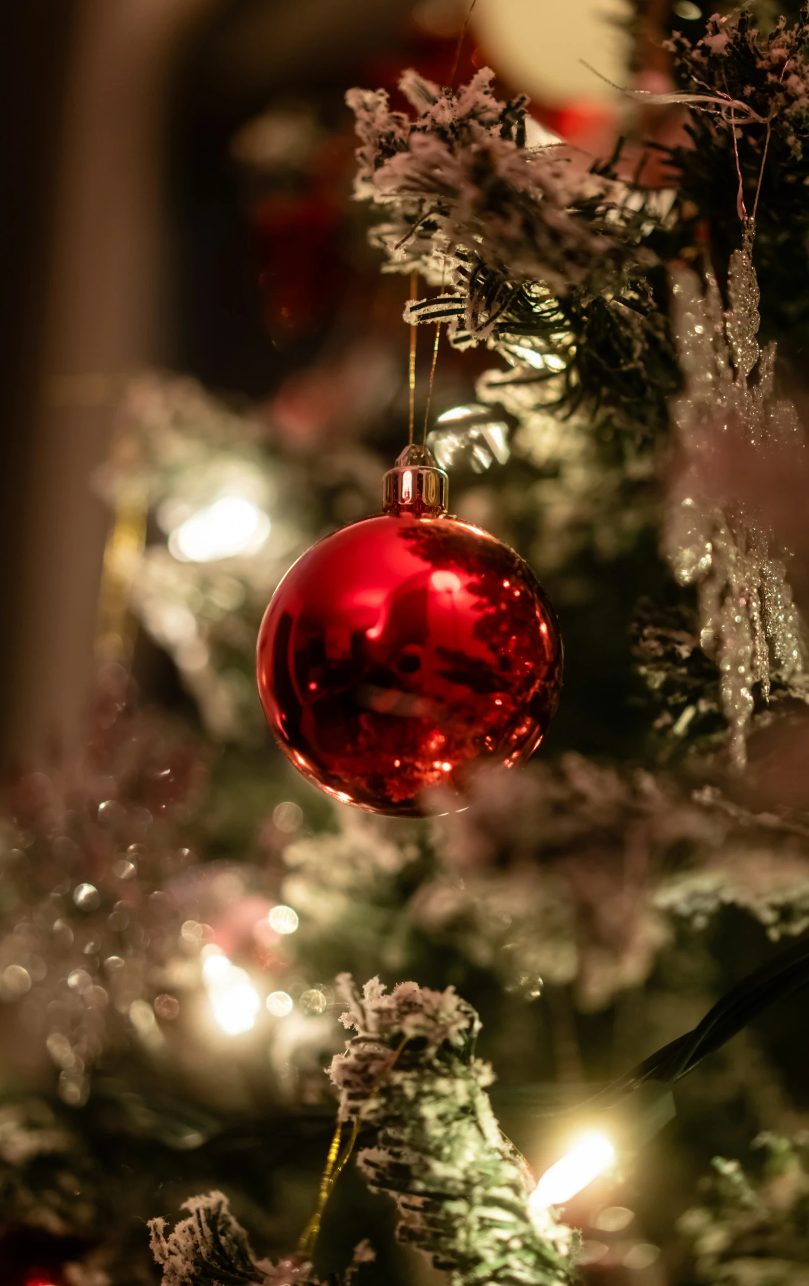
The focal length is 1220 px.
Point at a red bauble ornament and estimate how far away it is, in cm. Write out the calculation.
Location: (406, 652)
Edge pixels: (355, 801), (445, 475)
Span in the image = √((445 − 355)² + (801 − 475)²) = 338 px
Real span ≈ 6.7 cm
Distance = focal length × real span / span in the image = 1220 × 6.7 / 338 = 24.2 cm
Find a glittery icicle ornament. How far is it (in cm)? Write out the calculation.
Location: (714, 517)
Edge pixels: (741, 768), (745, 228)
Span in the image = √((745 − 741)² + (768 − 228)²) = 540 px
Real span ≈ 10.8 cm
Distance = focal length × real span / span in the image = 1220 × 10.8 / 540 = 24.4 cm
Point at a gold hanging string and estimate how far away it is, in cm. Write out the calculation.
Location: (335, 1172)
Edge pixels: (298, 1254), (404, 1036)
Span in the image = √((404 − 298)² + (1254 − 1036)²) = 242 px
Real span ≈ 4.8 cm
Distance = focal length × real span / span in the image = 1220 × 4.8 / 242 = 24.2 cm
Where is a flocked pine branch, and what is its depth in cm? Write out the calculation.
Location: (520, 245)
Edge pixels: (363, 90), (664, 422)
Span in the image = √((664 − 363)² + (422 − 90)²) = 448 px
Real span ≈ 8.5 cm
Distance = focal length × real span / span in the image = 1220 × 8.5 / 448 = 23.1 cm
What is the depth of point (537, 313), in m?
0.25
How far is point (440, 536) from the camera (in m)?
0.25
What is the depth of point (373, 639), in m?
0.24
